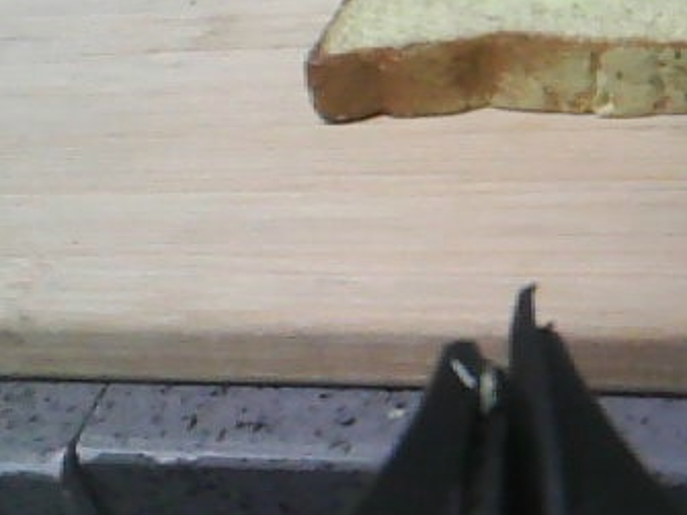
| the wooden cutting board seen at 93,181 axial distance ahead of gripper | 12.2 centimeters |
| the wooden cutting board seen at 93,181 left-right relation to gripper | left |
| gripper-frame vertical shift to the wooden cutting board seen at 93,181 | 2.3 centimeters down |
